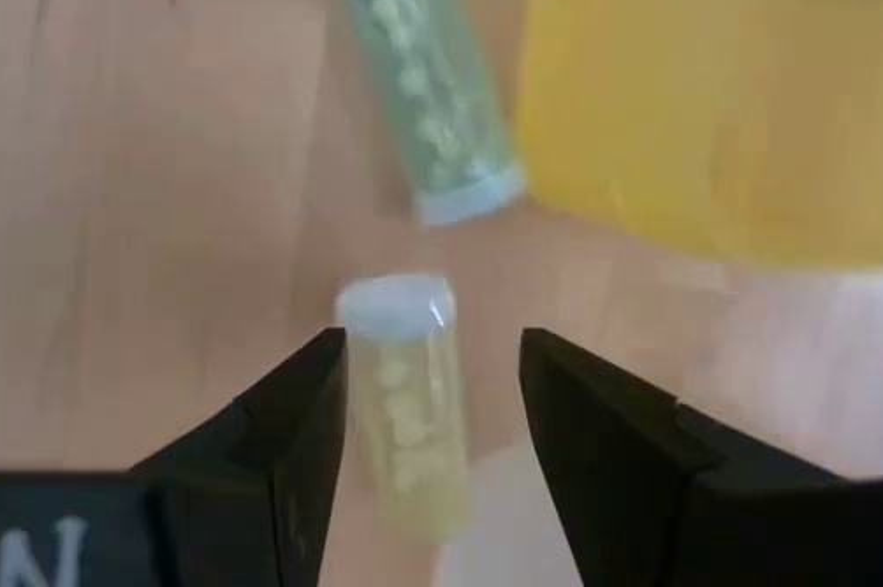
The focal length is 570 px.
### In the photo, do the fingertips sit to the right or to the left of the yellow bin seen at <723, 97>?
left

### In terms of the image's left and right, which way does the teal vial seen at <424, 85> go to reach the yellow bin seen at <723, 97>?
right

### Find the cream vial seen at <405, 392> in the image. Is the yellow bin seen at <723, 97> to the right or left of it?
right

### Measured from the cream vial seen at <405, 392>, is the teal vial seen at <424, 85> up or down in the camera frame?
up

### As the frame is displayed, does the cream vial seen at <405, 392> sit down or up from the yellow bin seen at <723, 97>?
down

